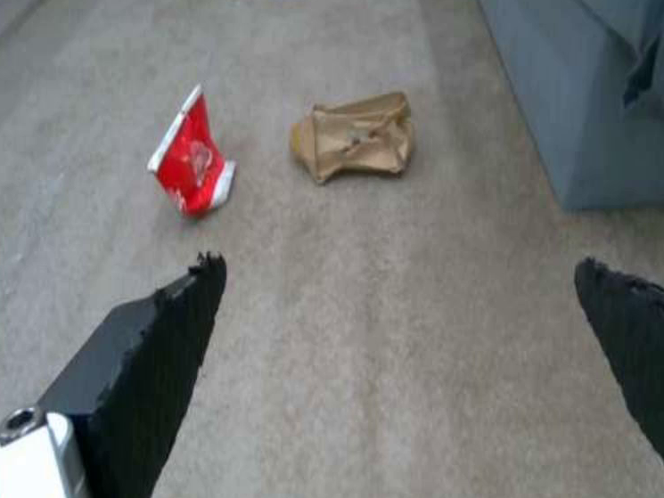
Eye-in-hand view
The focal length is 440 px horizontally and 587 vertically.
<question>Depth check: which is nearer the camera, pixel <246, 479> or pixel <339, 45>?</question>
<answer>pixel <246, 479></answer>
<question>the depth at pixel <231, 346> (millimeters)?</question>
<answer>477 mm</answer>
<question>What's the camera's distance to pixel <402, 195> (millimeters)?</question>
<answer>582 mm</answer>
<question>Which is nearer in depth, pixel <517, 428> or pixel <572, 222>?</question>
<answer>pixel <517, 428></answer>
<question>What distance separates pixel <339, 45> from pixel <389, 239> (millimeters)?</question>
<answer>444 mm</answer>
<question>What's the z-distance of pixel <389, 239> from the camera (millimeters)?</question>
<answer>537 mm</answer>
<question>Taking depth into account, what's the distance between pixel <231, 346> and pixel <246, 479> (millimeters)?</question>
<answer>121 mm</answer>
